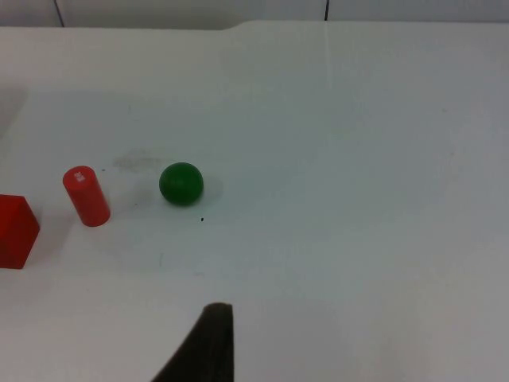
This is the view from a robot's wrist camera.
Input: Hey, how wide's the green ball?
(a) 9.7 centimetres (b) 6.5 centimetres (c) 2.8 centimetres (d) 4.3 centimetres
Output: (d) 4.3 centimetres
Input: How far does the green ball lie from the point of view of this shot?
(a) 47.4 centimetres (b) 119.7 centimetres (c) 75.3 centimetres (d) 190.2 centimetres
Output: (a) 47.4 centimetres
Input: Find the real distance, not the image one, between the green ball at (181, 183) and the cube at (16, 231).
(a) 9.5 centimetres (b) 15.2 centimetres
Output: (b) 15.2 centimetres
